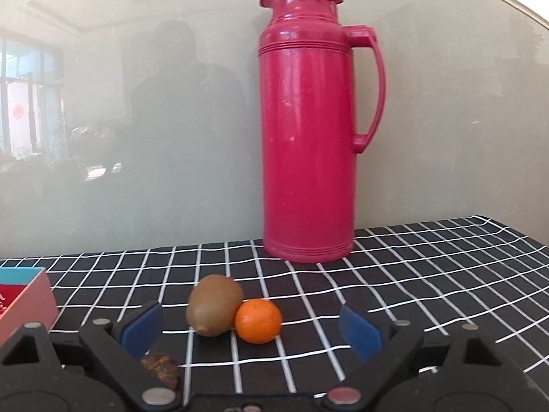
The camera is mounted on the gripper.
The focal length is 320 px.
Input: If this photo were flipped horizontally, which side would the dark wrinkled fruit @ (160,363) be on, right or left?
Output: Right
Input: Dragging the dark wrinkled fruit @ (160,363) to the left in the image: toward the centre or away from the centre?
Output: Away from the centre
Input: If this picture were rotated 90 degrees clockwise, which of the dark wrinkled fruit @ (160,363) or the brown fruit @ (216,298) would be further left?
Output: The dark wrinkled fruit
